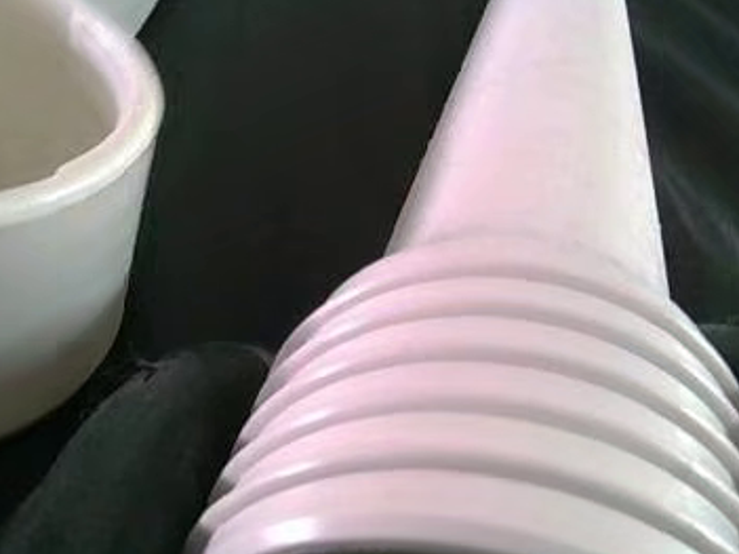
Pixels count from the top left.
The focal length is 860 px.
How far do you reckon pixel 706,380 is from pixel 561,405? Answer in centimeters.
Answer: around 1.7 centimeters
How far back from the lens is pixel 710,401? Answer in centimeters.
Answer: around 7.0 centimeters
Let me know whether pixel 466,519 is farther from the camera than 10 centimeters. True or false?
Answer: false
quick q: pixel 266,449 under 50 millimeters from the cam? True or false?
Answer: false
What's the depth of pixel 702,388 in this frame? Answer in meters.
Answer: around 0.070 meters
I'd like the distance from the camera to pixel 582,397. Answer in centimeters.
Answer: around 6.3 centimeters
